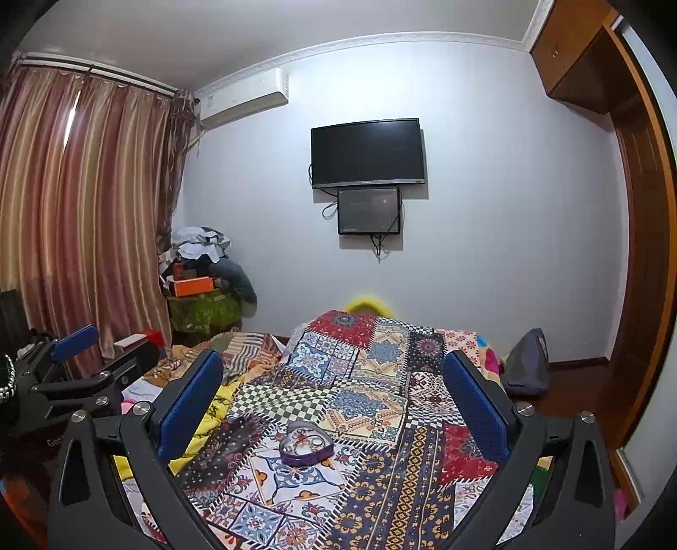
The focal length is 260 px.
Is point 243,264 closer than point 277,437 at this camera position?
No

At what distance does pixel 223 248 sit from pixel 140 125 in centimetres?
138.8

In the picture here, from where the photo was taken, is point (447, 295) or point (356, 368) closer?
point (356, 368)

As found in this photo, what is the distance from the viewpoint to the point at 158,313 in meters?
1.685

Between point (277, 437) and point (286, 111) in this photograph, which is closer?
point (277, 437)

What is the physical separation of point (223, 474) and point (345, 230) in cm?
148.1

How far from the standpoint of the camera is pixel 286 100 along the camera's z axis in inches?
65.43

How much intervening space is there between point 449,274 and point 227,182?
1.826m

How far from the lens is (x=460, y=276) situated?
1.522 meters

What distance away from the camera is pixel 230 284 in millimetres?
1848

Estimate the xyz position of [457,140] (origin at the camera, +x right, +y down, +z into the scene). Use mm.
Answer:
(819, -898, 1366)

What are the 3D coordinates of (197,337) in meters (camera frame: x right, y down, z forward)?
(-0.973, 0.425, 1.721)

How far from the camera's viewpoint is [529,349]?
1257mm

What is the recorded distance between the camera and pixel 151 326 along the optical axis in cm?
164.8

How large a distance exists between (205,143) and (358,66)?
4.904 ft

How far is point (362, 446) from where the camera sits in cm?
42.7

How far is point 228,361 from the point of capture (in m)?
1.157

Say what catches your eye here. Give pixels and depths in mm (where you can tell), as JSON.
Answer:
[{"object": "grey bag", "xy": [527, 364], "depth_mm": 1202}, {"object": "wooden wardrobe", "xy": [648, 254]}]
